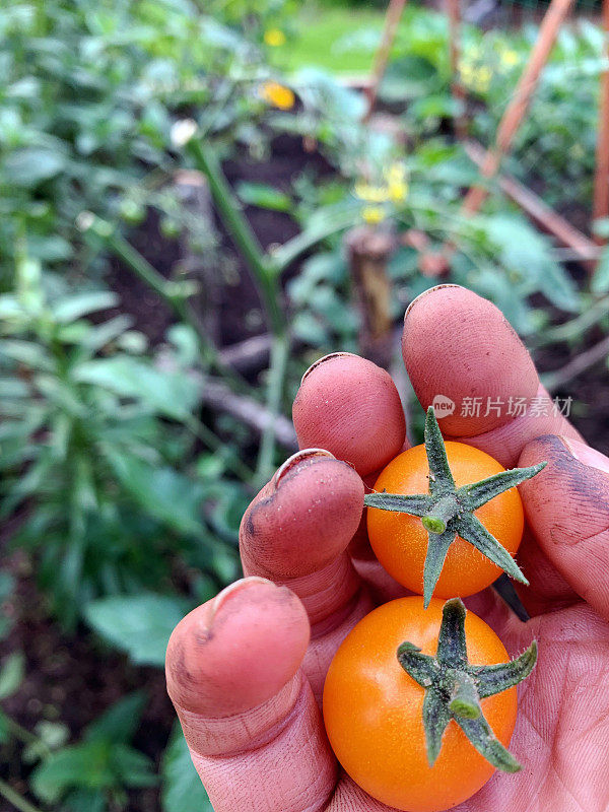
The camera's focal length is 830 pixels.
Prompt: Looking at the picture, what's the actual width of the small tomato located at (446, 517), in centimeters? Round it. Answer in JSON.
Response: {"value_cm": 3}

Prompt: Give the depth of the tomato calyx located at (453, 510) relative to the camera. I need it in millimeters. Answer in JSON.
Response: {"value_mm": 122}

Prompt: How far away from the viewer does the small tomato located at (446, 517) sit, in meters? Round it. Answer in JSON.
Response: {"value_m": 0.12}

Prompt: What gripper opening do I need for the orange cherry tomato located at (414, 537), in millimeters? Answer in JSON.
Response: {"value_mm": 24}

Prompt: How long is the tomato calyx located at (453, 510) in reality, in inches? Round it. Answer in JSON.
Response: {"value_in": 1}

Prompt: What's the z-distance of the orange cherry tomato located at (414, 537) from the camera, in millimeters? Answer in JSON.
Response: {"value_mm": 126}

